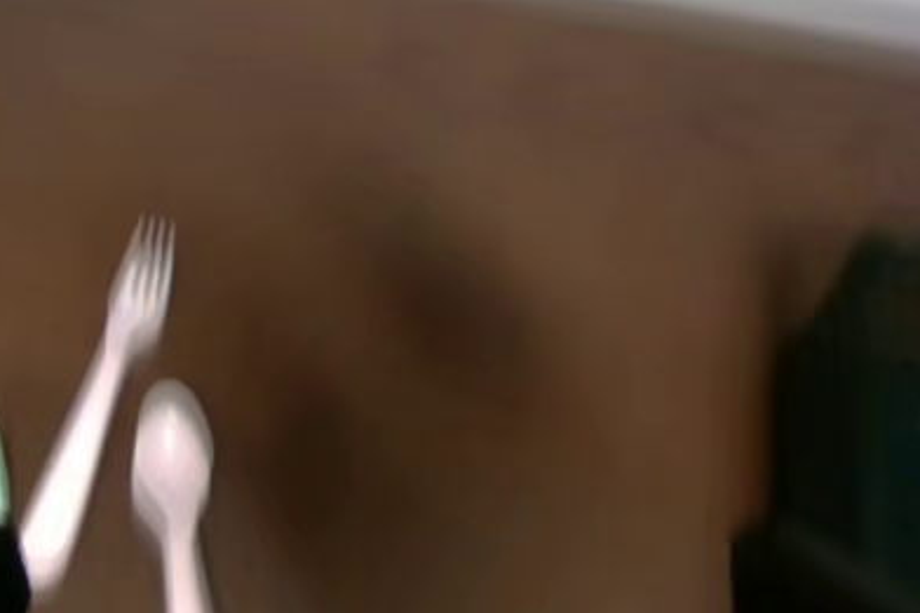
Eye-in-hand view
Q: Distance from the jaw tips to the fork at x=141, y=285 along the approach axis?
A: 0.263 meters
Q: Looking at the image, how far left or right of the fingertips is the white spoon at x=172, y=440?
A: 0.085 meters to the left
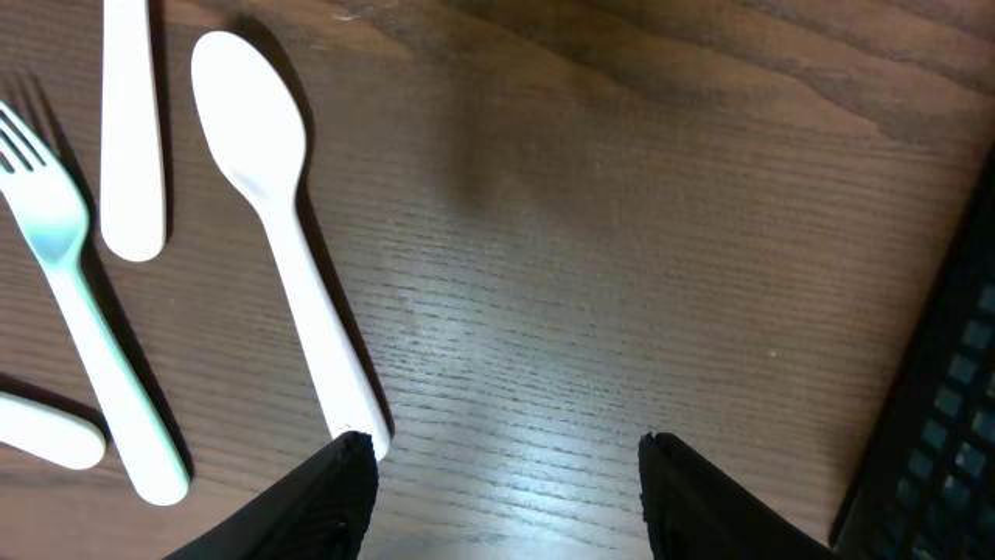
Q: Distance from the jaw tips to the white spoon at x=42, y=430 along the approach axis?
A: 0.081 meters
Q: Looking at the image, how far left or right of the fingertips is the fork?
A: 0.162 meters to the left
